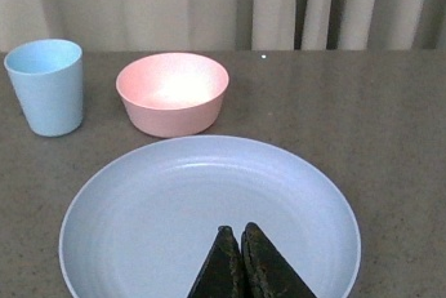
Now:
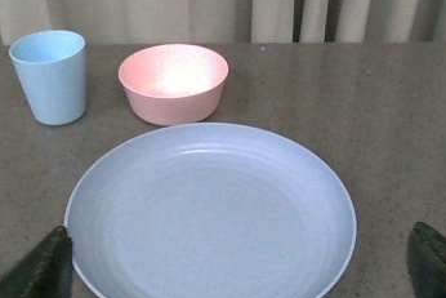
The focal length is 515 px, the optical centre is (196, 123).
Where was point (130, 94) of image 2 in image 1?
[128, 105]
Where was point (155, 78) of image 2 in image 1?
[153, 88]
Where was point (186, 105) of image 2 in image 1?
[185, 116]
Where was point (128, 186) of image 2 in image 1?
[125, 201]
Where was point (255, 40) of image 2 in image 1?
[256, 48]
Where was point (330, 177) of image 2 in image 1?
[333, 193]
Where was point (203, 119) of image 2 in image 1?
[202, 130]
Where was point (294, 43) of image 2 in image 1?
[296, 50]
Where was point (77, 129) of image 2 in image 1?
[74, 140]
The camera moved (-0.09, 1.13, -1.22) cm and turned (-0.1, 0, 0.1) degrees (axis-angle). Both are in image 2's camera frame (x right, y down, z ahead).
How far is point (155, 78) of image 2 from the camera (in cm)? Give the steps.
Same point in image 1: (153, 88)
Lens distortion: small
Corrected for the turn = (153, 88) rotated by (0.1, 0, -0.1) degrees = (153, 87)
Shift in y = 87 − 78 = 9 px, too small to triangulate
Estimated depth ≈ 61.0 cm
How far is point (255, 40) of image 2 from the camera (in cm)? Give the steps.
Same point in image 1: (256, 48)
Lens distortion: small
Corrected for the turn = (256, 48) rotated by (0.1, 0, -0.1) degrees = (256, 47)
Shift in y = 47 − 40 = 7 px, too small to triangulate
Estimated depth ≈ 73.4 cm
